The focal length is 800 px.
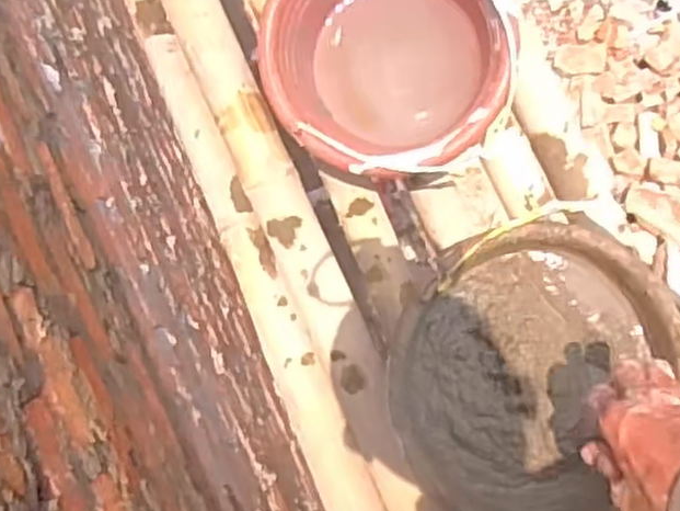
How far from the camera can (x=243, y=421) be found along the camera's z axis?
1.121m

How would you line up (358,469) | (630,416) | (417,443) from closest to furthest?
(630,416)
(417,443)
(358,469)

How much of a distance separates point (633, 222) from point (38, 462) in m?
2.072

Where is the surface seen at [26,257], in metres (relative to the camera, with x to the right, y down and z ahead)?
(-0.271, 0.001, 0.716)

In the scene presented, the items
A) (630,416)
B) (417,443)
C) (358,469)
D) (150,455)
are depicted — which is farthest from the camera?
(358,469)

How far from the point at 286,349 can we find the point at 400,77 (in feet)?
1.051

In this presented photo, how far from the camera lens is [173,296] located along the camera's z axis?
41.87 inches

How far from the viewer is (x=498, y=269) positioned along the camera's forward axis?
0.723 m

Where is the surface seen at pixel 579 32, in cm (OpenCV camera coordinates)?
(74.6, -69.0, 239.8)

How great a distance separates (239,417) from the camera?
111.5cm

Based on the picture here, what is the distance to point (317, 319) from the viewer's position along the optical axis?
33.48 inches

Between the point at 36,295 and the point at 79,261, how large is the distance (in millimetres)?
114

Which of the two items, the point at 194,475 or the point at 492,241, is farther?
the point at 194,475

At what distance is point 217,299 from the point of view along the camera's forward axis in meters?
1.271

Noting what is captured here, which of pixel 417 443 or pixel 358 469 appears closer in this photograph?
pixel 417 443

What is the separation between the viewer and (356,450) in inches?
34.09

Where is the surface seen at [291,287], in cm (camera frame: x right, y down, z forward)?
(-4.9, 3.4, 85.6)

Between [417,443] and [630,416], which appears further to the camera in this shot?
[417,443]

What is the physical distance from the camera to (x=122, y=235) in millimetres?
974

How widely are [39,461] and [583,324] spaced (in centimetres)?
46.8

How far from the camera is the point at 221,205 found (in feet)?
2.946

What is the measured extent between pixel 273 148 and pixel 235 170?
55 mm

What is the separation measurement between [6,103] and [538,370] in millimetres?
582
